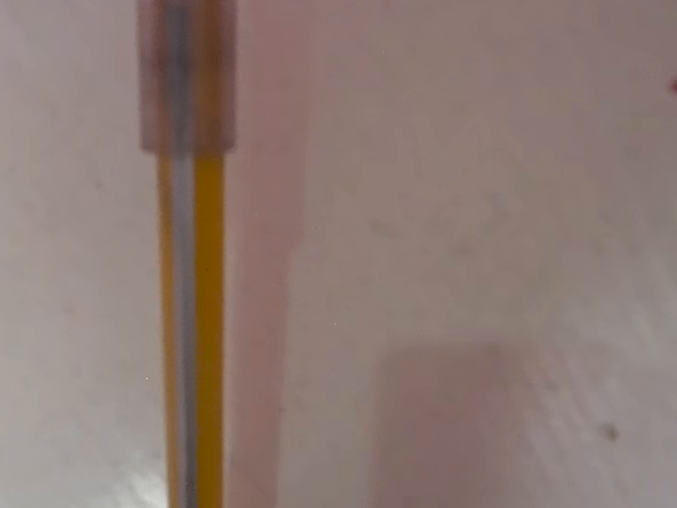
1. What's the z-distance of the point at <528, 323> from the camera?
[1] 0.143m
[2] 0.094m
2
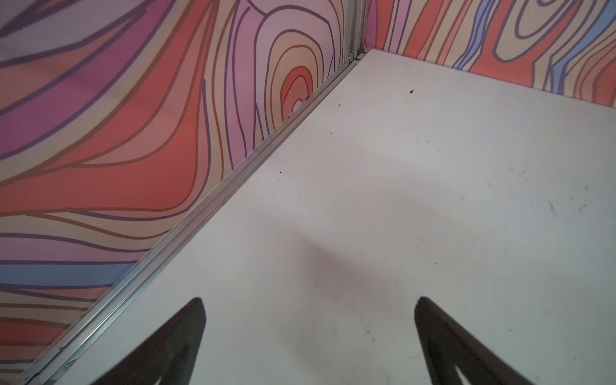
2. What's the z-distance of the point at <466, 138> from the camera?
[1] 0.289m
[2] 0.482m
1
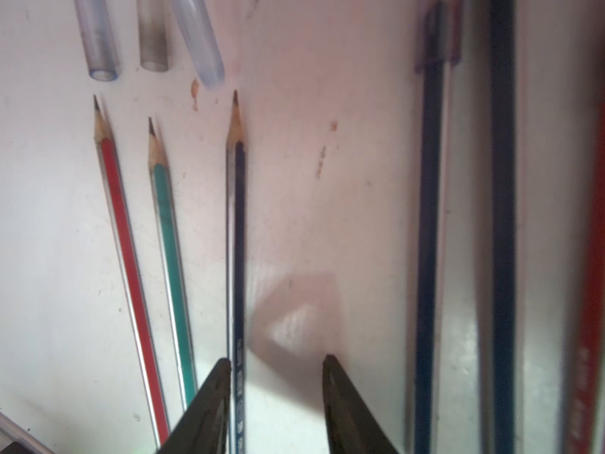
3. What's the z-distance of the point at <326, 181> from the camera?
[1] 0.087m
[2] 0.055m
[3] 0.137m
1
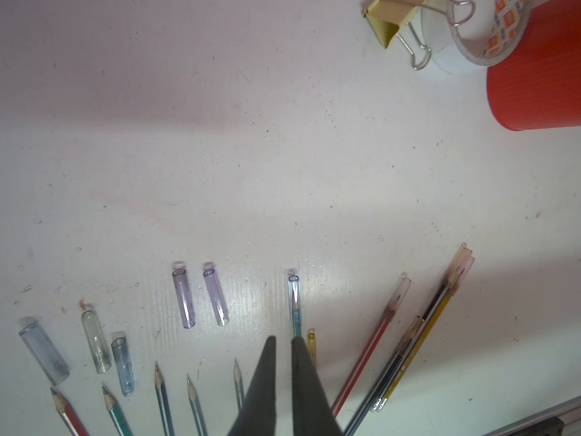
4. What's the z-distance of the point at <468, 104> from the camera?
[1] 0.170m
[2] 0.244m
2
